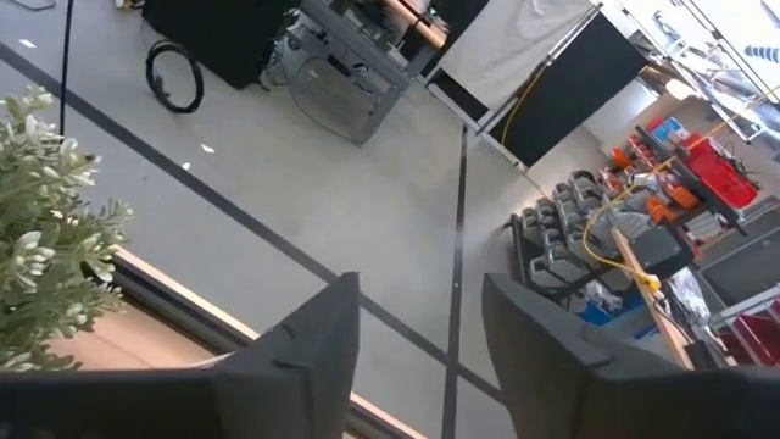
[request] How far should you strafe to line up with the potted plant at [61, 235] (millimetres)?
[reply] Left by 135 millimetres
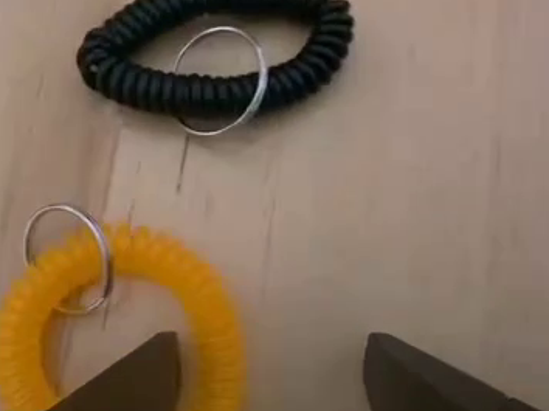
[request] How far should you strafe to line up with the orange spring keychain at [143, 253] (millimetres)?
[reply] Left by 27 millimetres
